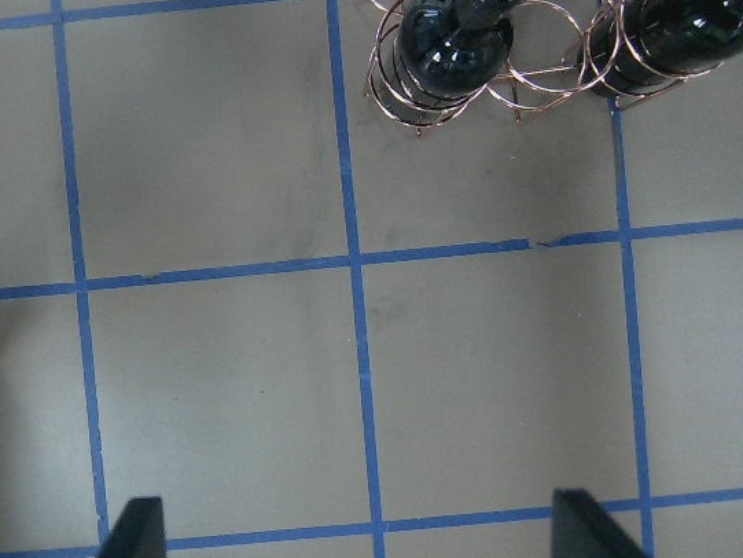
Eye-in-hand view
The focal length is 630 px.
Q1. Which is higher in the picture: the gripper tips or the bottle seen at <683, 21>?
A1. the bottle seen at <683, 21>

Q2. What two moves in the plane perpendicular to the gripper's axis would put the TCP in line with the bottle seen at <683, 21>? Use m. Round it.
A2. right by 0.22 m, up by 0.19 m

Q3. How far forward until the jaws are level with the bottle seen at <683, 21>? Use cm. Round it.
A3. 25 cm

